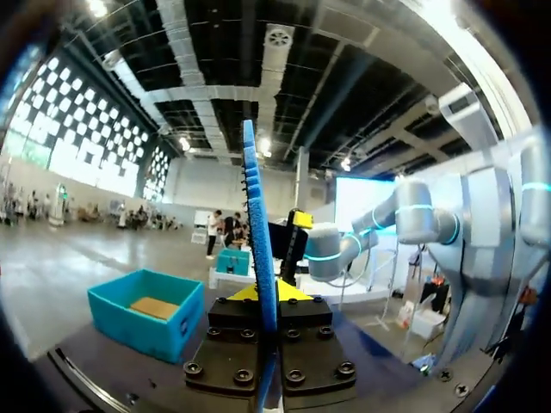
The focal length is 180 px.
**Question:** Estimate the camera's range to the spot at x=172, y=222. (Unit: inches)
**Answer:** 302.3

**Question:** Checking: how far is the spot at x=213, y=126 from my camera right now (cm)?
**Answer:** 664.1

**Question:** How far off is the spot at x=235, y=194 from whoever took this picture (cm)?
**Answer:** 827.3

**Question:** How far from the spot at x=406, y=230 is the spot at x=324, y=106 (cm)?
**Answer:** 554.4

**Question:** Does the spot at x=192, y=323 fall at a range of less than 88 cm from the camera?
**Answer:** Yes

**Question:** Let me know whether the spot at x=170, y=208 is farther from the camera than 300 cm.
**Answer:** Yes

